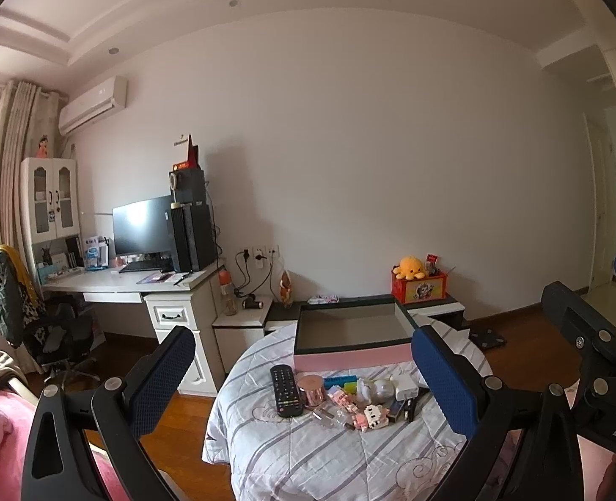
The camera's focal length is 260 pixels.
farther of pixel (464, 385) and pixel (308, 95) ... Pixel (308, 95).
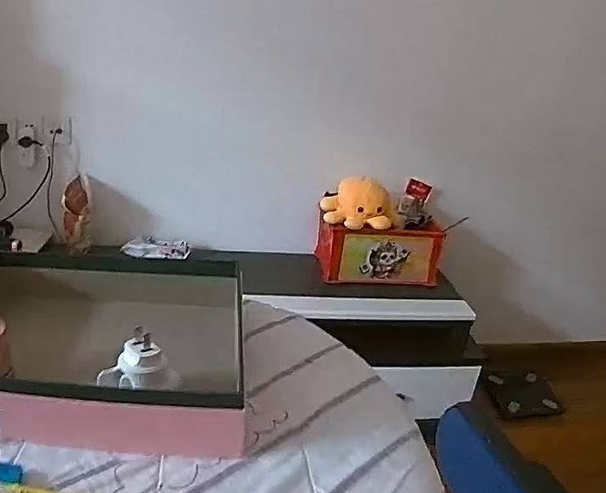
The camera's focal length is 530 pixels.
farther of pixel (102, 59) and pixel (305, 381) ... Pixel (102, 59).
